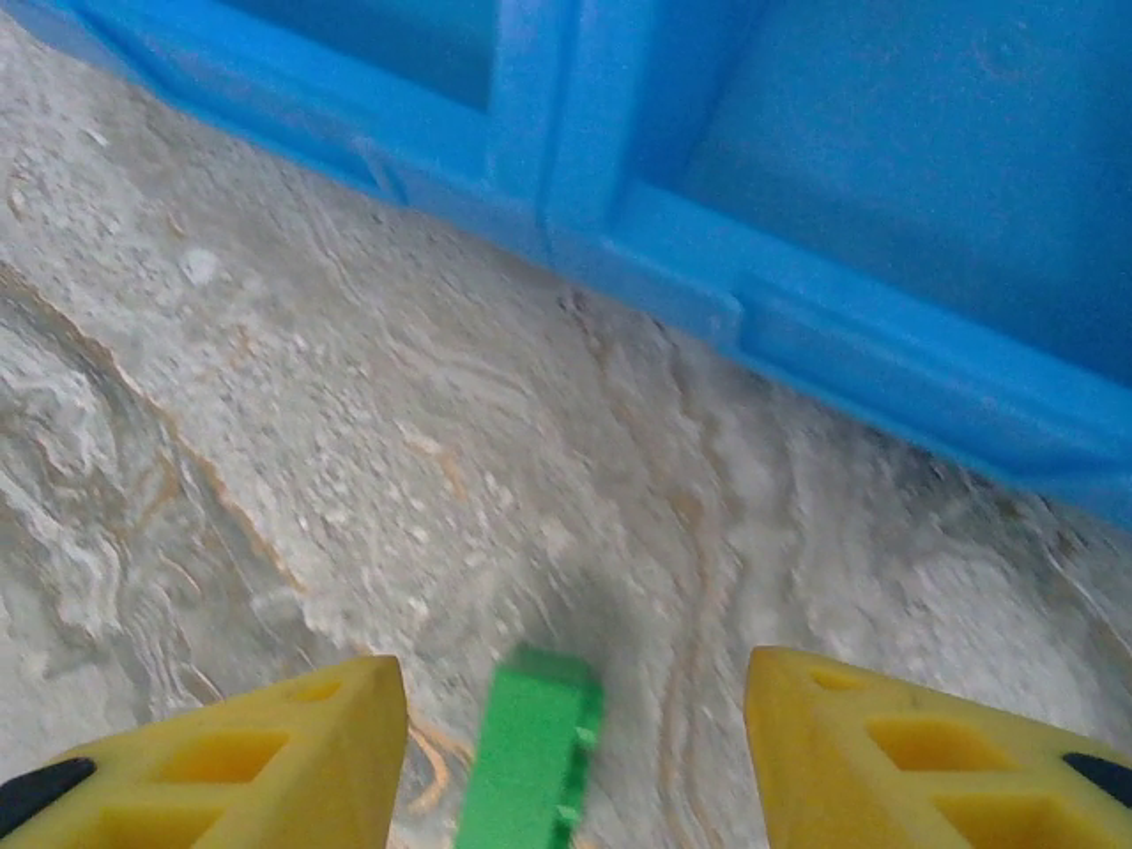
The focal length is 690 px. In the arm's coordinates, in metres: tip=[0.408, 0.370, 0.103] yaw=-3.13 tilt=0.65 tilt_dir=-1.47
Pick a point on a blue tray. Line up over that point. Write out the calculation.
Blue tray: at (871, 195)
Going straight down, the gripper lands at: (598, 633)
Offset right in the image ≈ 0.075 m
Offset up in the image ≈ 0.109 m
Image right, in the arm's axes = (cos(yaw), sin(yaw)) = (cos(-3.13), sin(-3.13)) = (-1.000, -0.012)
Image up, in the arm's axes = (-sin(yaw), cos(yaw)) = (0.012, -1.000)
Move = offset right · image right + offset up · image up = 0.075 · (-1.000, -0.012) + 0.109 · (0.012, -1.000) = (-0.074, -0.110) m
New position = tip + move = (0.408, 0.370) + (-0.074, -0.110) = (0.334, 0.260) m
Length of the move = √((-0.074)² + (-0.110)²) = 0.133 m
Lined up already (within 0.02 m)? 0.133 ≥ 0.02, so no
